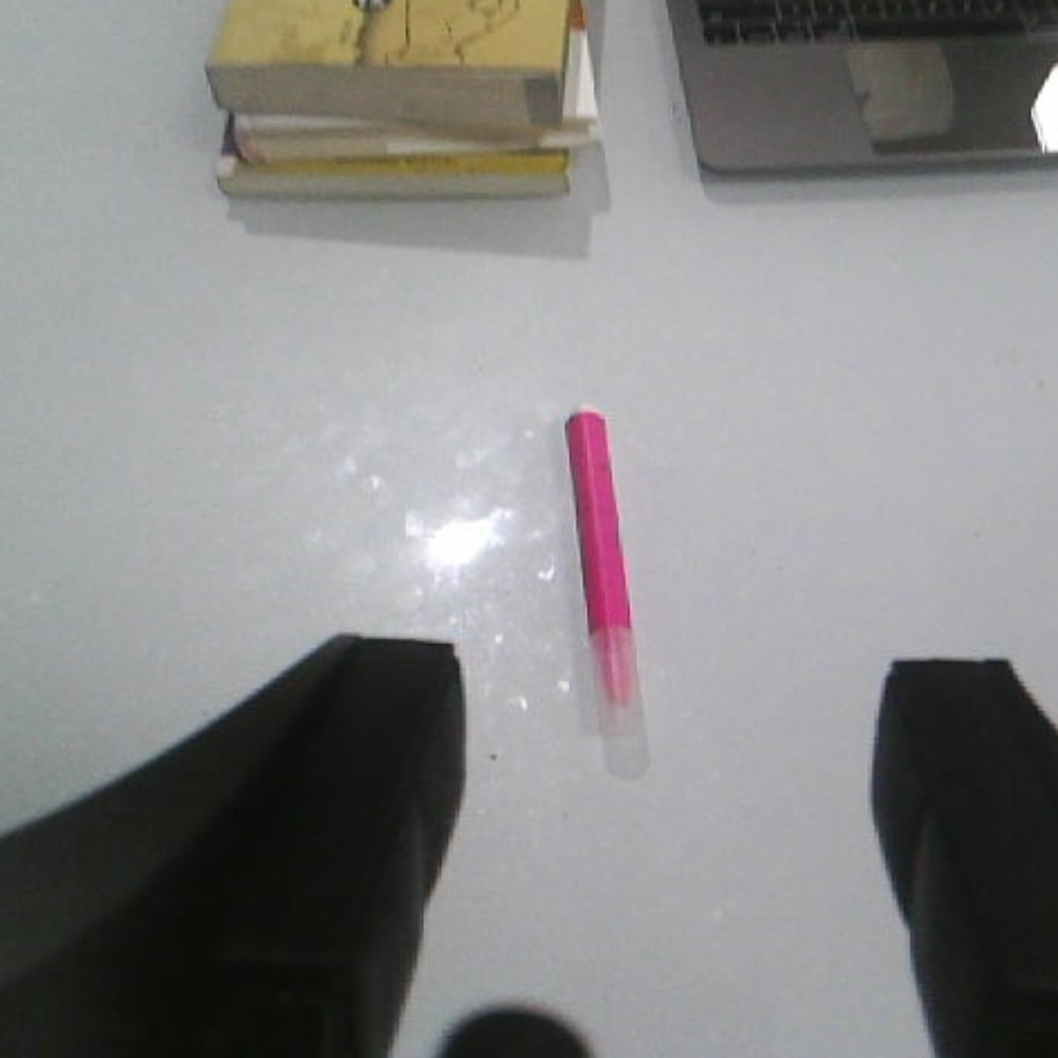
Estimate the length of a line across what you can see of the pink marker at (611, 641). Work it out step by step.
Physical size: about 13.6 cm
Edge pixels: (585, 410), (627, 771)
Size in the image = sqrt((627 - 585)^2 + (771 - 410)^2) = 363 px
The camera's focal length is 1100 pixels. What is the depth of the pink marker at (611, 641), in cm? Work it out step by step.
Distance from the camera = focal length * physical size / size in the image = 1100 * 13.6 / 363 = 41.2 cm
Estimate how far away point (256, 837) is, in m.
0.083
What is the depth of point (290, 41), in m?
0.457
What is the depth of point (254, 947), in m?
0.075
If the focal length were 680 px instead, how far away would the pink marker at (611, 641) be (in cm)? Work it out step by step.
Distance from the camera = focal length * physical size / size in the image = 680 * 13.6 / 363 = 25.5 cm
